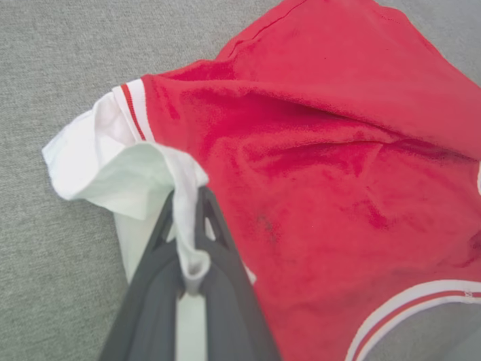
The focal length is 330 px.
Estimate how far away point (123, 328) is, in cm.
6.1
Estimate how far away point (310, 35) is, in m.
0.271
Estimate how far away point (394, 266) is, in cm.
20.0
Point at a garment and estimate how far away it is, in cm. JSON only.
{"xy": [372, 164], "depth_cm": 23.0}
